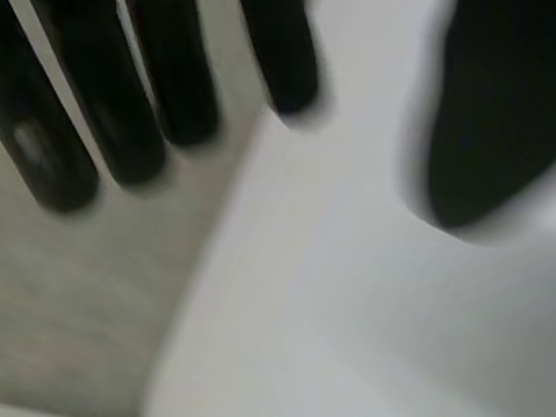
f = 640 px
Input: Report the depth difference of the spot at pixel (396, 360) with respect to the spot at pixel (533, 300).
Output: 67 mm
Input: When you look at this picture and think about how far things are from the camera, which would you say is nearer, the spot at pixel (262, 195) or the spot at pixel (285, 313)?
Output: the spot at pixel (285, 313)
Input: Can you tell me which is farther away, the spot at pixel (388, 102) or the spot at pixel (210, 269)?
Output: the spot at pixel (210, 269)
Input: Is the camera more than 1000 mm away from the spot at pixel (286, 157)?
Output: nope
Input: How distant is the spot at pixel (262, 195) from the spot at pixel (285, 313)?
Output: 141 mm
